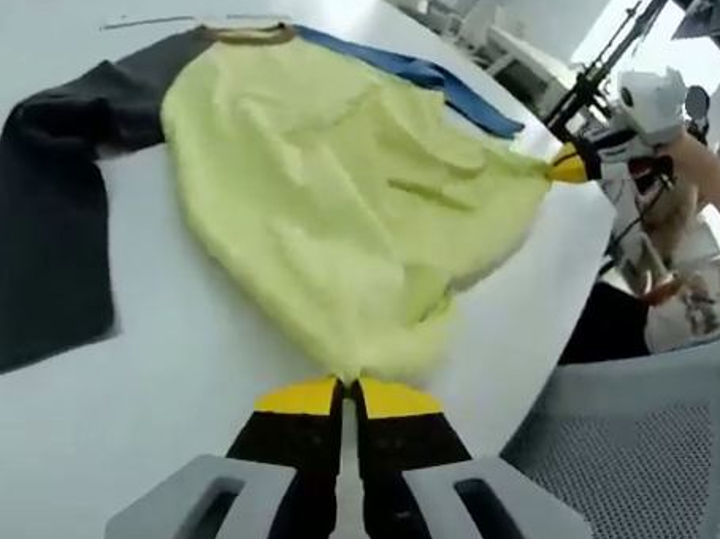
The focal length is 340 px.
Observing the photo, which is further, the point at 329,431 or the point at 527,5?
the point at 527,5

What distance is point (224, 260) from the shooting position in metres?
0.168

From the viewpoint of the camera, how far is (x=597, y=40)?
273.5 centimetres

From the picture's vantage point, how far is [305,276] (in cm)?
16.7

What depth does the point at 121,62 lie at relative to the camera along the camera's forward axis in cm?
21.9

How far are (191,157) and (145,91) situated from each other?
4.12 inches

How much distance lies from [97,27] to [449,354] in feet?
1.701

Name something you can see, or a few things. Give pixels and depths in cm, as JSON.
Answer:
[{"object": "garment", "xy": [330, 179], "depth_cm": 21.7}]

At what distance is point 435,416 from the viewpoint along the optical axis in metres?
0.089

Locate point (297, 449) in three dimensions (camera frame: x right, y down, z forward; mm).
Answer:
(-15, 45, 73)

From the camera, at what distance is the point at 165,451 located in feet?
0.384

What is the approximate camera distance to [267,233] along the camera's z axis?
0.175m

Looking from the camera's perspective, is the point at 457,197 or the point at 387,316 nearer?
the point at 387,316

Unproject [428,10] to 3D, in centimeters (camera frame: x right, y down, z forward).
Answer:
(71.9, -250.3, 252.4)

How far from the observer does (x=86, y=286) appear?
134 mm

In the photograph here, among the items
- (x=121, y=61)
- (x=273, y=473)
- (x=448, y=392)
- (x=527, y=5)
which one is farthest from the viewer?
(x=527, y=5)

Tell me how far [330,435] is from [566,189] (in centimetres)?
52.7

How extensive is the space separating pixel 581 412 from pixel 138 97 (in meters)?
0.436
